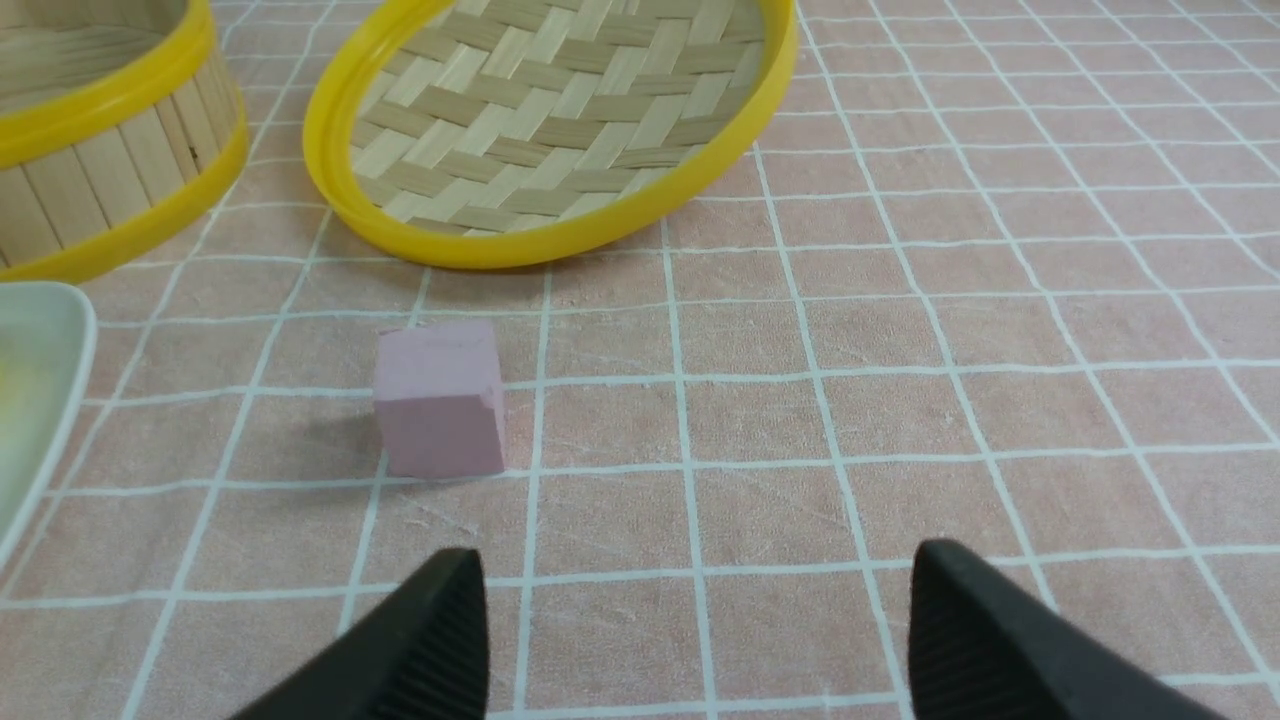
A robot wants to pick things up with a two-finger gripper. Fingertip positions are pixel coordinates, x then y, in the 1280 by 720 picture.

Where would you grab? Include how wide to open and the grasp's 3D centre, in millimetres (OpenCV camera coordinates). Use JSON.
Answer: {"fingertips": [[358, 427], [537, 412]], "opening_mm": 57, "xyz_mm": [-68, 14, 293]}

